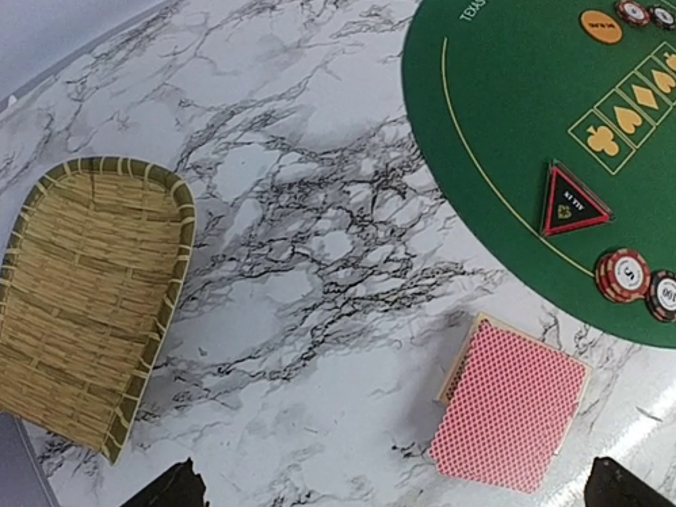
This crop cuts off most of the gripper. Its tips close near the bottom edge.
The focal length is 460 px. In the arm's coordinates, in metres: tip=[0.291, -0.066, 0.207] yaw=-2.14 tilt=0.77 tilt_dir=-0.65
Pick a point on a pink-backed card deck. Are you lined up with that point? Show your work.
Pink-backed card deck: pixel (511, 406)
Spot straight below the gripper: (373, 439)
Offset right in the picture ≈ 0.083 m
Offset up in the picture ≈ 0.019 m
Picture right, in the arm's axes = (cos(yaw), sin(yaw)) = (cos(-2.14), sin(-2.14)) = (-0.539, -0.842)
Picture up, in the arm's axes = (-sin(yaw), cos(yaw)) = (0.842, -0.539)
Move = offset right × picture right + offset up × picture up = 0.083 × (-0.539, -0.842) + 0.019 × (0.842, -0.539) = (-0.029, -0.080) m
New position = tip + move = (0.291, -0.066) + (-0.029, -0.080) = (0.262, -0.146) m
Distance to move = √((-0.029)² + (-0.080)²) = 0.085 m
Lined up (within 0.02 m)? 0.085 ≥ 0.02, so no
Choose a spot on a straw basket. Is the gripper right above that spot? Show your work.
Straw basket: pixel (83, 301)
Spot straight below the gripper: (373, 439)
Offset right in the picture ≈ -0.221 m
Offset up in the picture ≈ 0.087 m
Picture right, in the arm's axes = (cos(yaw), sin(yaw)) = (cos(-2.14), sin(-2.14)) = (-0.539, -0.842)
Picture up, in the arm's axes = (-sin(yaw), cos(yaw)) = (0.842, -0.539)
Move = offset right × picture right + offset up × picture up = -0.221 × (-0.539, -0.842) + 0.087 × (0.842, -0.539) = (0.192, 0.139) m
New position = tip + move = (0.291, -0.066) + (0.192, 0.139) = (0.483, 0.073) m
Distance to move = √(0.192² + 0.139²) = 0.237 m
Lined up (within 0.02 m)? 0.237 ≥ 0.02, so no
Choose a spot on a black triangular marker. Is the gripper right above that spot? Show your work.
Black triangular marker: pixel (572, 199)
Spot straight below the gripper: (373, 439)
Offset right in the picture ≈ 0.158 m
Offset up in the picture ≈ 0.171 m
Picture right, in the arm's axes = (cos(yaw), sin(yaw)) = (cos(-2.14), sin(-2.14)) = (-0.539, -0.842)
Picture up, in the arm's axes = (-sin(yaw), cos(yaw)) = (0.842, -0.539)
Move = offset right × picture right + offset up × picture up = 0.158 × (-0.539, -0.842) + 0.171 × (0.842, -0.539) = (0.059, -0.225) m
New position = tip + move = (0.291, -0.066) + (0.059, -0.225) = (0.350, -0.291) m
Distance to move = √(0.059² + (-0.225)²) = 0.233 m
Lined up (within 0.02 m)? 0.233 ≥ 0.02, so no
